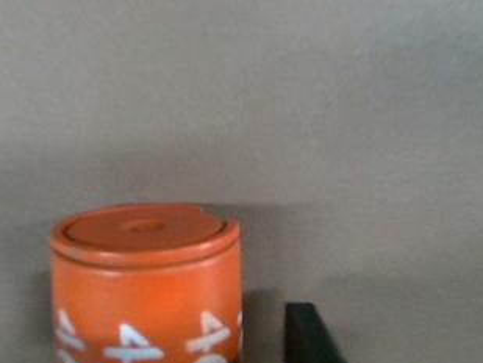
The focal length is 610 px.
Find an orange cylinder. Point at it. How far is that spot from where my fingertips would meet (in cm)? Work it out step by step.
Where the fingertips would meet: at (117, 322), depth ~ 16.4 cm
Orange cylinder: at (146, 338), depth ~ 12.4 cm
Forward = object depth - fingertip depth = 12.4 - 16.4 = -4.0 cm
Right of the fingertips ~ 0.8 cm
Down from the fingertips ~ -1.2 cm
Total distance = sqrt(forward**2 + right**2 + down**2) = sqrt((-4.0)**2 + 0.8**2 + (-1.2)**2) = 4.3 cm
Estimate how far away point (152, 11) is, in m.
0.17
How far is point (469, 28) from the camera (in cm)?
15.6
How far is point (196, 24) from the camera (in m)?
0.16
